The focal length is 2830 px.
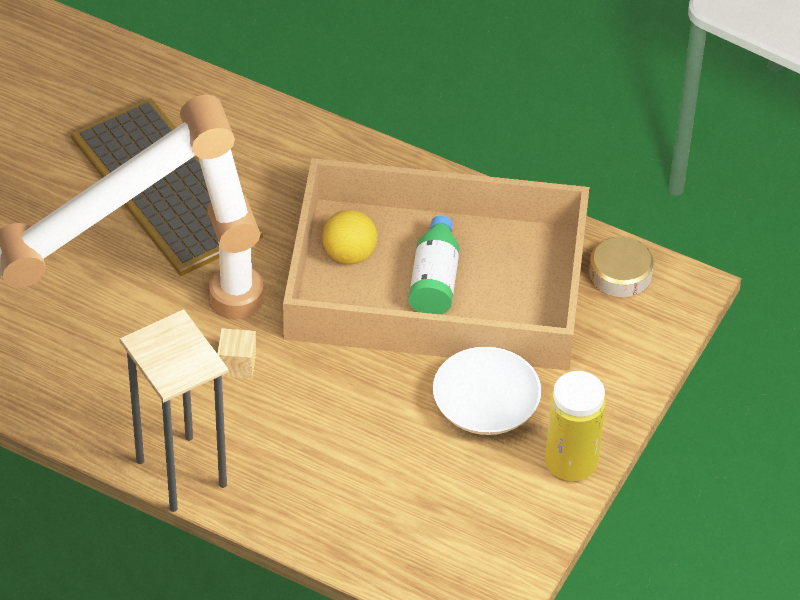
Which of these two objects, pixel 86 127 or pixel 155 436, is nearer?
pixel 155 436

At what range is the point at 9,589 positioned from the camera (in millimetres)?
4571

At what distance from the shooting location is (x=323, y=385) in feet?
12.144

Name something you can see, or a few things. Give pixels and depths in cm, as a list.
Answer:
- jar [575,426]: 351.5 cm
- keyboard [166,200]: 388.1 cm

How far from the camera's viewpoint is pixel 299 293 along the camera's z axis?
3792 mm

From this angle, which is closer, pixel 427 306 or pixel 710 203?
pixel 427 306

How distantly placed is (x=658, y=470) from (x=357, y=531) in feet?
4.231

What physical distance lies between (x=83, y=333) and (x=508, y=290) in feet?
1.874

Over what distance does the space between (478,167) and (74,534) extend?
3.506 feet

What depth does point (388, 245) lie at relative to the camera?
3854 mm

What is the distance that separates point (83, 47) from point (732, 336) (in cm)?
140.7

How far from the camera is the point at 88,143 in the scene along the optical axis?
394.5cm

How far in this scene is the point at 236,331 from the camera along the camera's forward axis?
370.0cm

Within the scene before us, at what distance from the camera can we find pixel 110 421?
11.999ft

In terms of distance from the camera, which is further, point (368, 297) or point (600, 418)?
point (368, 297)

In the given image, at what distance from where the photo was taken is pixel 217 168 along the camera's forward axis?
355.0 centimetres

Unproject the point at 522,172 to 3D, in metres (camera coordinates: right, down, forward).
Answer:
(0.224, -0.233, 5.174)

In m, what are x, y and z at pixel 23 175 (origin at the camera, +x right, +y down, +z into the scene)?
(-0.522, -0.173, 3.927)
